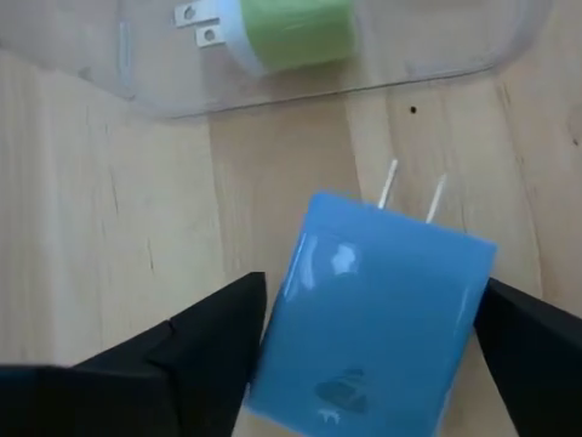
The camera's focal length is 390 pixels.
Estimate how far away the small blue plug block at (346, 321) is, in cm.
8.4
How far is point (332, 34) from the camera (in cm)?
10.7
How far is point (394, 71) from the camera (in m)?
0.122
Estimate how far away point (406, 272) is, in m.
0.084
